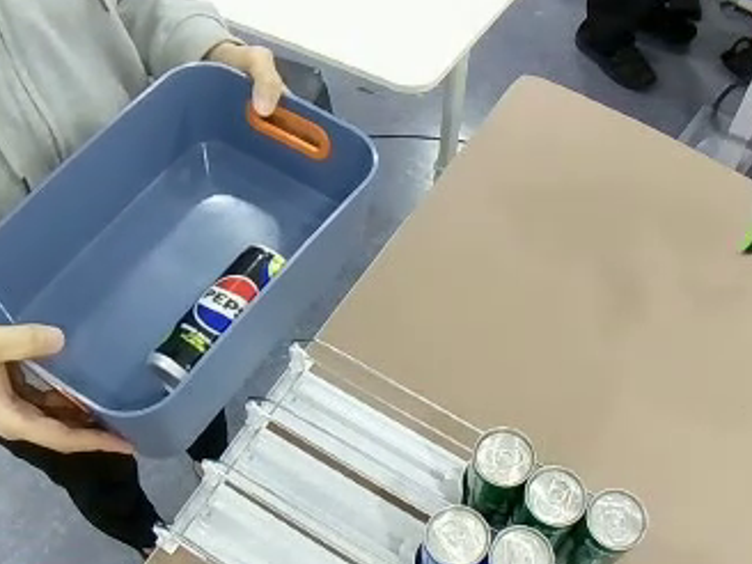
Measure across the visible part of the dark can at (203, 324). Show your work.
Physical span ≈ 12.7 cm
Opposite edges: (159, 374), (269, 251)
Span in pixels = √((269 − 159)² + (374 − 251)²) = 165 px
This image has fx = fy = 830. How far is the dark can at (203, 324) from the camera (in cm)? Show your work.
Depth = focal length × physical span ÷ span in pixels = 830 × 12.7 ÷ 165 = 63.9 cm
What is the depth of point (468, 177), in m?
0.968
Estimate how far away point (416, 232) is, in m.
0.931
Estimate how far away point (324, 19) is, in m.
1.101
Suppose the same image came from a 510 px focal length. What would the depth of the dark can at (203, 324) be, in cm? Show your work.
Depth = focal length × physical span ÷ span in pixels = 510 × 12.7 ÷ 165 = 39.3 cm
